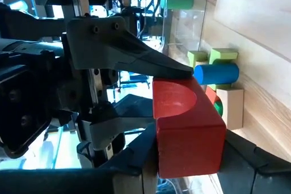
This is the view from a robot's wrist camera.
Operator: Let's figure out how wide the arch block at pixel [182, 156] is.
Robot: 2.9 centimetres.
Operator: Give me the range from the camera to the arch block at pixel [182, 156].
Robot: 8.1 centimetres.
